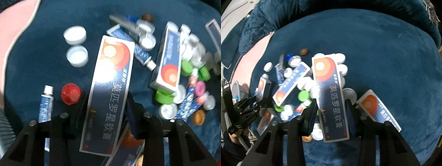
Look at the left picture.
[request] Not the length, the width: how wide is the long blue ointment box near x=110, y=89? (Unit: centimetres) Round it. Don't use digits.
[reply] four centimetres
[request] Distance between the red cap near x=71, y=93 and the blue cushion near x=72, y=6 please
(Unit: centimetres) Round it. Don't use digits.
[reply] twenty centimetres
